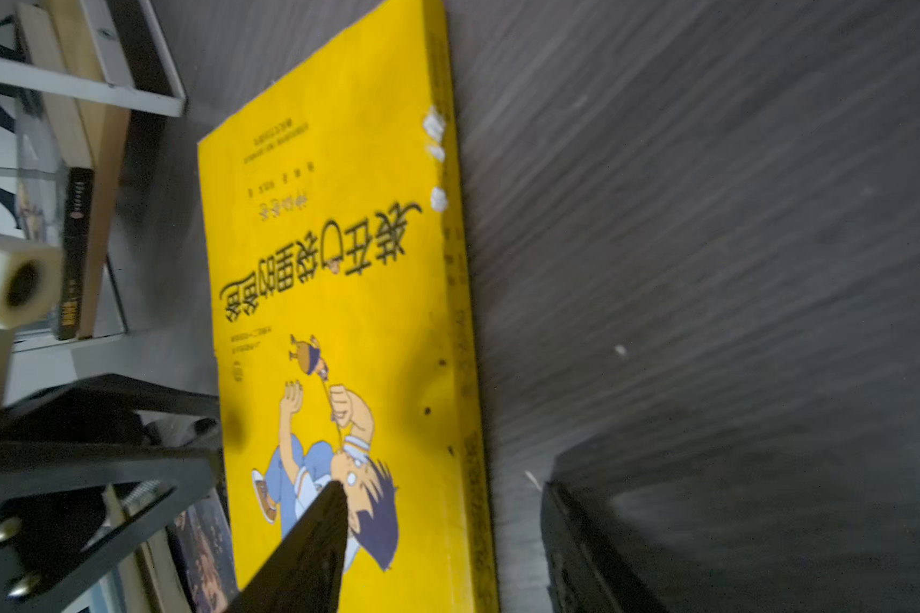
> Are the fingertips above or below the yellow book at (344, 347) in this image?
below
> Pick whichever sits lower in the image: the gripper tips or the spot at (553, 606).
the spot at (553, 606)
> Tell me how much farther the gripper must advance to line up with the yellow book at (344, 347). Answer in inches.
1.6 inches
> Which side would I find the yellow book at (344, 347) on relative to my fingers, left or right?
left
